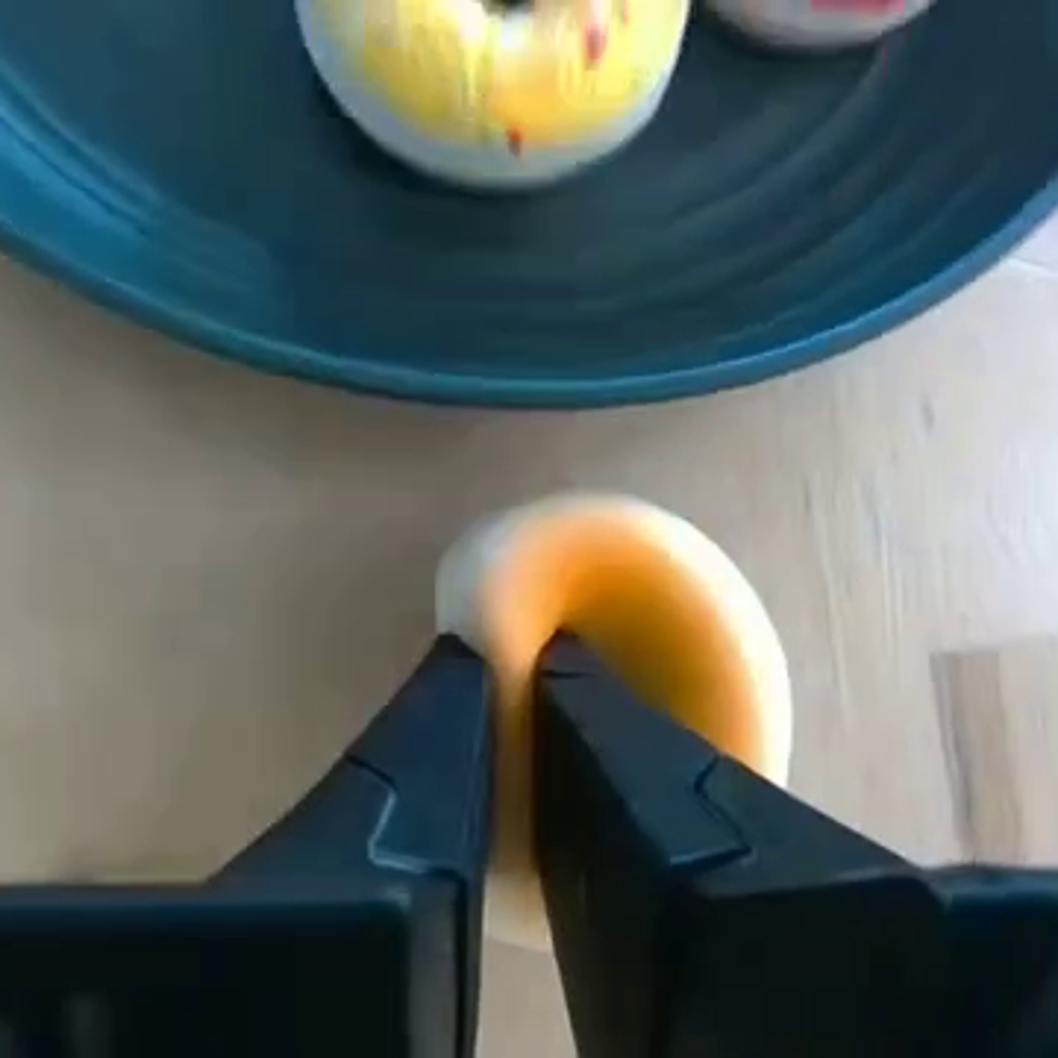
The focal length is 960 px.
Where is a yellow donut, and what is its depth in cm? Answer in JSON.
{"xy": [498, 89], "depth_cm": 10.5}
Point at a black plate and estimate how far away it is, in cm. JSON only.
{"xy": [124, 133], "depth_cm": 11.7}
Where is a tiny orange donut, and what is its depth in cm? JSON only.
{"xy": [589, 562], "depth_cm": 10.7}
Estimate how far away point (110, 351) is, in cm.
12.2
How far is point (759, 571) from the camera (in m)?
0.131
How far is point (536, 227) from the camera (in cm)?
12.4
